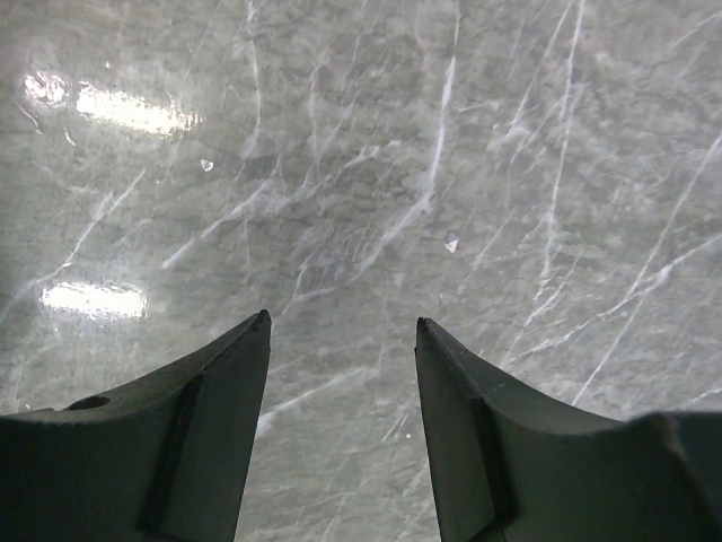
**Question:** Check whether the distance from the camera to the point at (410, 43) exceeds 5.1 inches.
**Answer:** yes

**Question:** Which has the larger distance to the camera, the point at (100, 513) or the point at (331, 157)? Use a full sentence.
**Answer:** Ranking the point at (100, 513) and the point at (331, 157) by depth, the farther comes out as the point at (331, 157).

**Question:** how far away is the point at (68, 212) from the camera in this shot
Use a full sentence.
**Answer:** Along the camera's viewing axis, the point at (68, 212) is 9.5 inches out.

**Question:** camera distance: the point at (150, 81) less than the point at (667, 318)?
**Answer:** yes

**Question:** Given 10 inches, is the point at (305, 379) nearer the camera than that?
**Answer:** no

